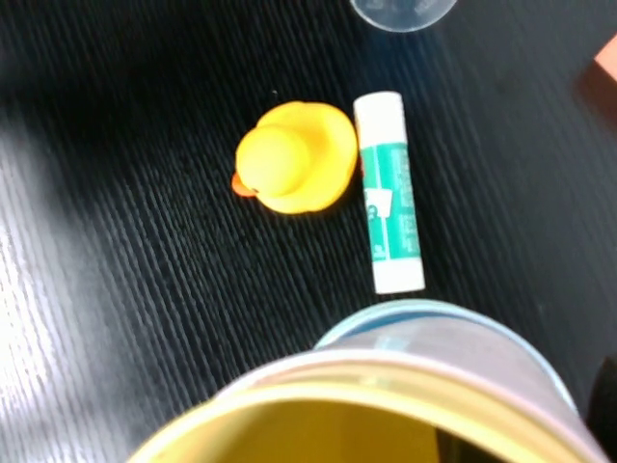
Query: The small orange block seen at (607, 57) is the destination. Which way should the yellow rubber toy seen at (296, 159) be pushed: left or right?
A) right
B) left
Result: A) right
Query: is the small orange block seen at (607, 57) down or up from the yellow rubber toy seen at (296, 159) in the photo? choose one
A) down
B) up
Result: B) up
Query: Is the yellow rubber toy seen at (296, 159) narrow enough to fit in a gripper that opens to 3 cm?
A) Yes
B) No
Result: B) No
